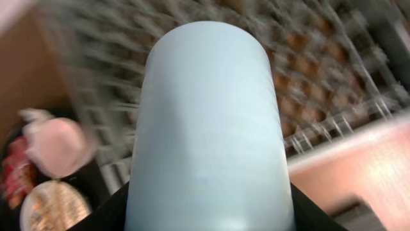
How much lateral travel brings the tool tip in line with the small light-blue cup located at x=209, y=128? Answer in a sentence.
The side offset from the fingertips to the small light-blue cup located at x=209, y=128 works out to 0.1 inches to the right.
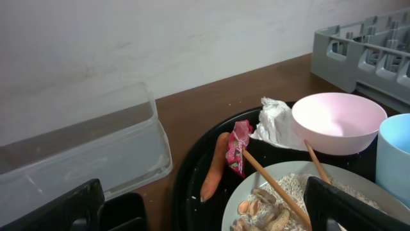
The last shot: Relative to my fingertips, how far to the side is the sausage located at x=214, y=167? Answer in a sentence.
For the fingers to line up with the sausage located at x=214, y=167, the hand should shift 0.6 inches to the right.
